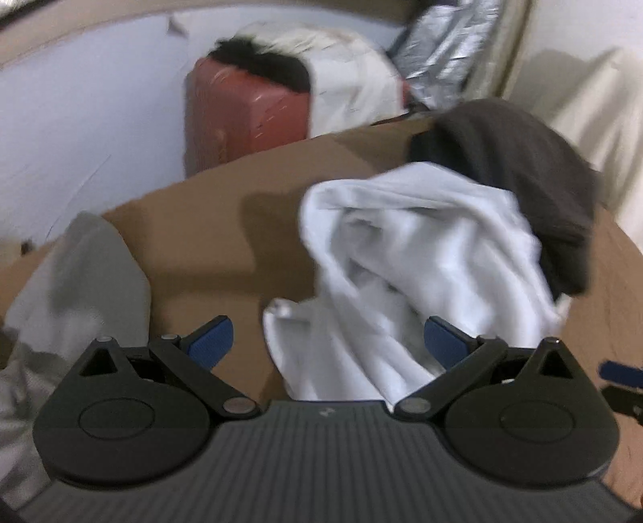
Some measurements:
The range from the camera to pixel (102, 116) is 47.0 centimetres.
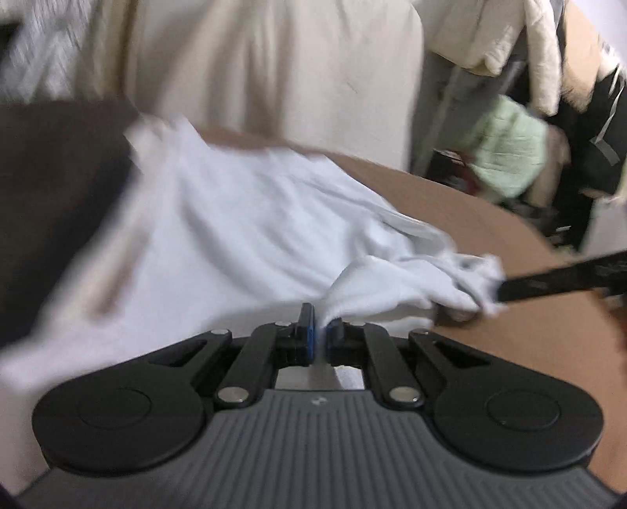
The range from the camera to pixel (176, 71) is 69.9 centimetres.
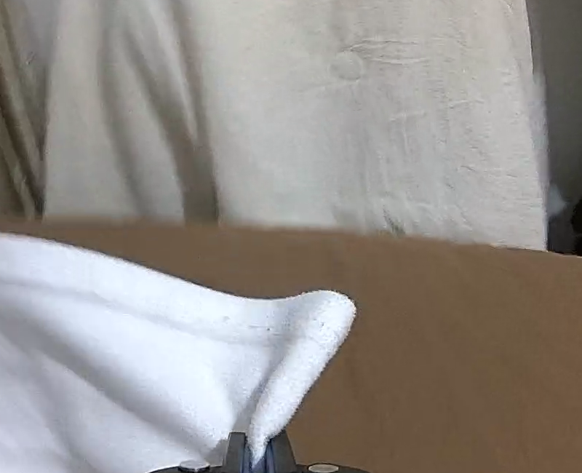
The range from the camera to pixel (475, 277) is 50.3 centimetres.
